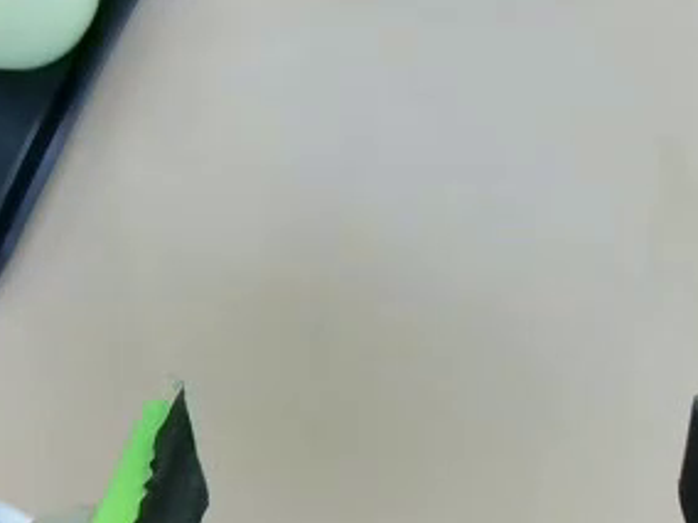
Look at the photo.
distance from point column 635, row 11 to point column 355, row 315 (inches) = 7
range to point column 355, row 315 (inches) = 15
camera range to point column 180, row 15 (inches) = 14
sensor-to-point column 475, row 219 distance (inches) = 15
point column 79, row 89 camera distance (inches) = 13
